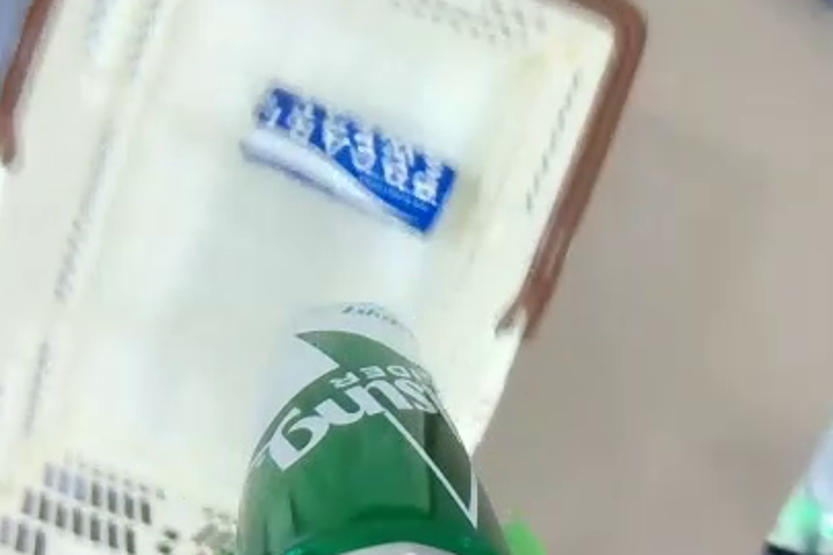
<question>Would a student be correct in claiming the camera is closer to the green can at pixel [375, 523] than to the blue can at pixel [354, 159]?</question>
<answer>yes</answer>
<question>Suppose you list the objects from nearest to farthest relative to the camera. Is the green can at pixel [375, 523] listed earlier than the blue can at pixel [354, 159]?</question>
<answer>yes</answer>
